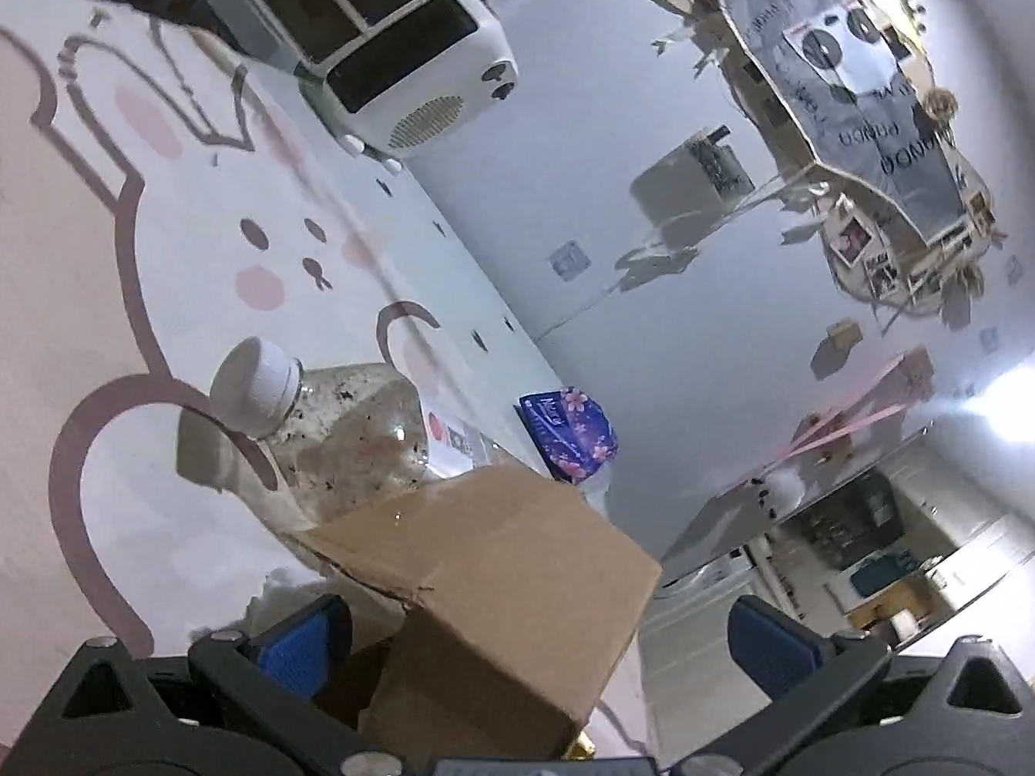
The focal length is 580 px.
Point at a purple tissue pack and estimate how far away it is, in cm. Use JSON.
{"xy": [569, 432], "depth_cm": 60.8}
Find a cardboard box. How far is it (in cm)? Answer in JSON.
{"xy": [497, 598], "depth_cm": 14.2}
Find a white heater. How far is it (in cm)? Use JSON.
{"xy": [419, 82], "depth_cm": 53.4}
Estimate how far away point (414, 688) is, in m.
0.132
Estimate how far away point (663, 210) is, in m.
0.884
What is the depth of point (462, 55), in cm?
51.9
